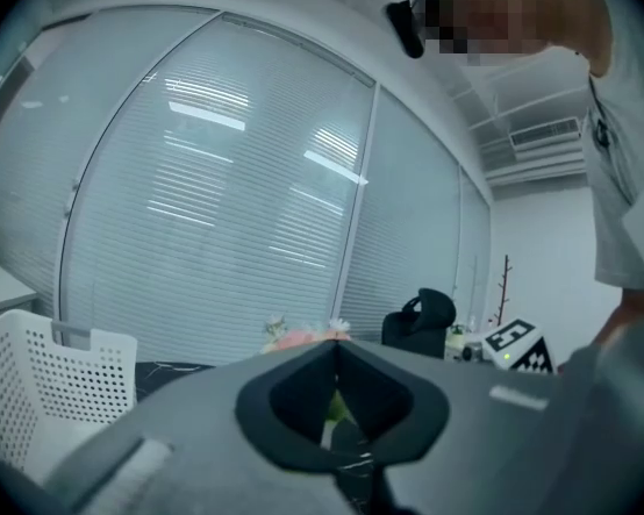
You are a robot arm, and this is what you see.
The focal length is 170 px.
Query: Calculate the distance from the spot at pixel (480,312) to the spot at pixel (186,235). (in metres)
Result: About 2.741 m.
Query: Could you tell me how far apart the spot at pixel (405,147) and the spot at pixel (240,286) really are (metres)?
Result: About 1.252 m.
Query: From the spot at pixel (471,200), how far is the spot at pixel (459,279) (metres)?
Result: About 0.903 m.
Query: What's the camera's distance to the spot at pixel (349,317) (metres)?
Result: About 0.792 m.
